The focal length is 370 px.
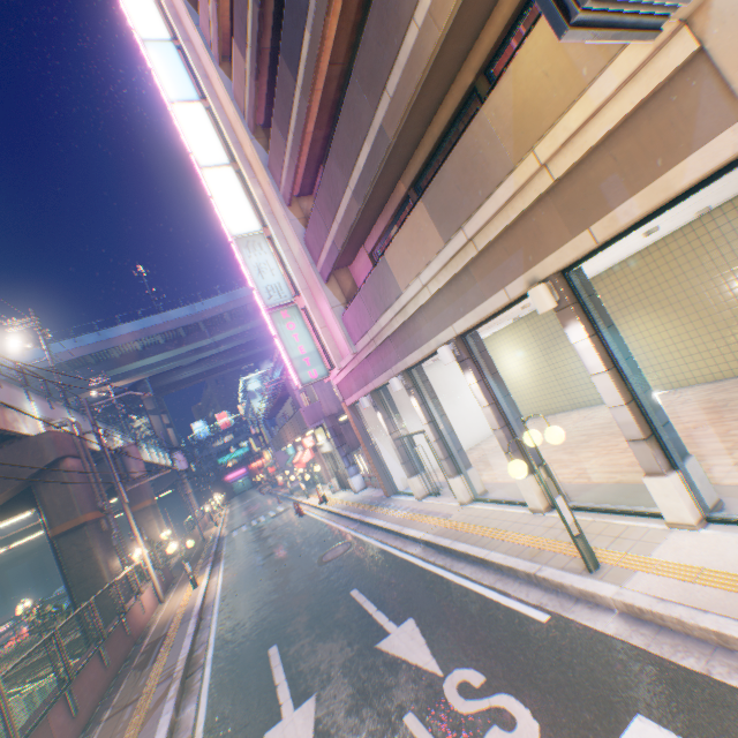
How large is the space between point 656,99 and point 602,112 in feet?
1.69

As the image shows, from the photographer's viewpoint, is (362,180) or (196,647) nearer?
(362,180)

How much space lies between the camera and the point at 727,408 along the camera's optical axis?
8.64m

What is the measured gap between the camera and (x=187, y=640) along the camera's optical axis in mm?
10531

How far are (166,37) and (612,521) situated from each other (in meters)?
25.0

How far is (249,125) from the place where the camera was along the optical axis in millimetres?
13430

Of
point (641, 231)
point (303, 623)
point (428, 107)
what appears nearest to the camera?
point (641, 231)

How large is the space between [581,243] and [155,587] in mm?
20303

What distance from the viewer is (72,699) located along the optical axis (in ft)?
26.3

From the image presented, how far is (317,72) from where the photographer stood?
348 inches

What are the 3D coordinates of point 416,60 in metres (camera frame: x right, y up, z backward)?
(0.80, 5.18, -6.19)

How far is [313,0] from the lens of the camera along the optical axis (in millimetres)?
7906

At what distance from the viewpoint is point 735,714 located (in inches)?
127

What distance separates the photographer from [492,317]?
739 cm

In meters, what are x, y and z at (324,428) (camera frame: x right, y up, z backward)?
(-2.55, -3.42, -21.23)

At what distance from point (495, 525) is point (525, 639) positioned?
11.1ft

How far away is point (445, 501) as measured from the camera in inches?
461

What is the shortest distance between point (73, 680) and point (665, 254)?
18.3 m

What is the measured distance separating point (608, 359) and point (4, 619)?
65.0 m

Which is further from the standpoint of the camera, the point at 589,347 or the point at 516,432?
the point at 516,432

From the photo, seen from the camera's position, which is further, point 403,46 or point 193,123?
point 193,123

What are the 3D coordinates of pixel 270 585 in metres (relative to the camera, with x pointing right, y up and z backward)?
(-3.34, -7.33, -12.52)

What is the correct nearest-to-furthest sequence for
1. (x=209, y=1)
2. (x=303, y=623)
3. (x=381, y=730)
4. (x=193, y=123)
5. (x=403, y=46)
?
(x=381, y=730)
(x=403, y=46)
(x=303, y=623)
(x=209, y=1)
(x=193, y=123)
